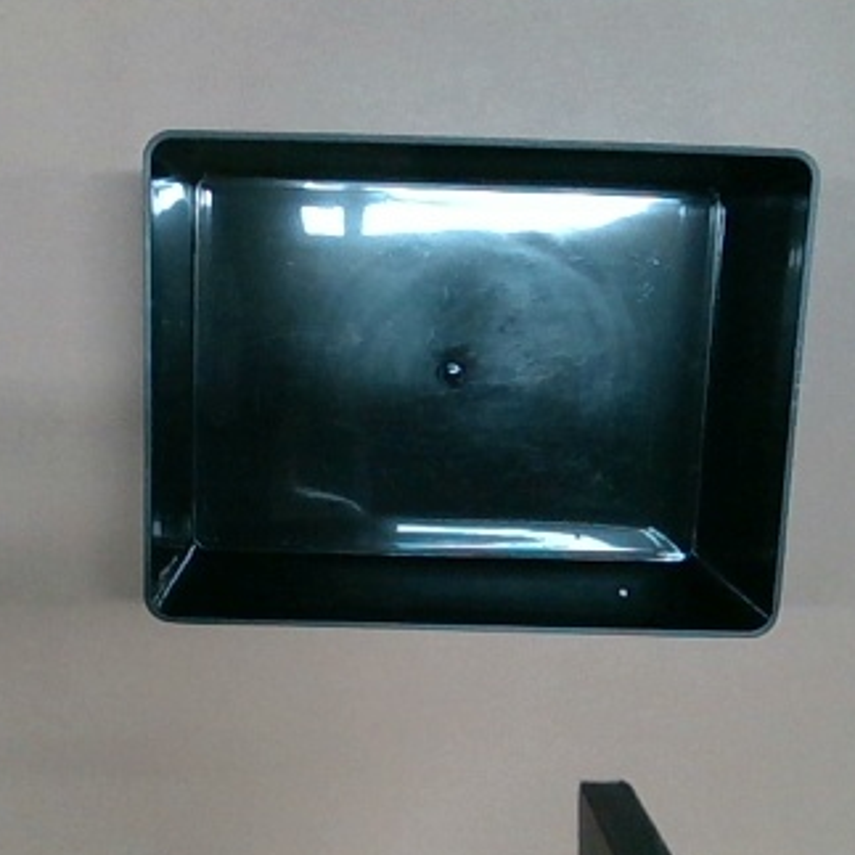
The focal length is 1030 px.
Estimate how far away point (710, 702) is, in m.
0.629
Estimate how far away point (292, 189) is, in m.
0.585
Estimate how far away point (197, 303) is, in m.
0.594
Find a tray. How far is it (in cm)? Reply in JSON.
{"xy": [472, 385], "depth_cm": 60.2}
